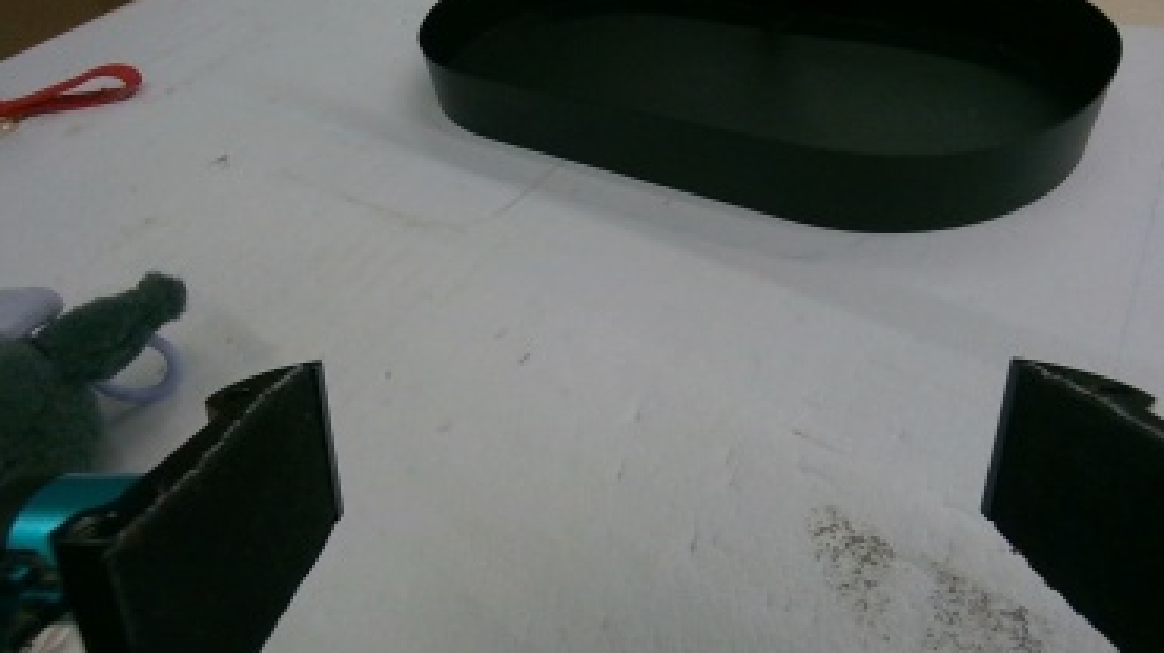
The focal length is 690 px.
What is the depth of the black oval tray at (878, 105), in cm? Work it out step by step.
Actual size ≈ 25.0 cm
Edge pixels: (443, 105), (1099, 105)
Size in the image = 1099 − 443 = 656 px
Depth = focal length × actual size / size in the image = 690 × 25.0 / 656 = 26.3 cm
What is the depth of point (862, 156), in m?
0.21
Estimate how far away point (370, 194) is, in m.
0.29
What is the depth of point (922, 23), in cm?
30.7
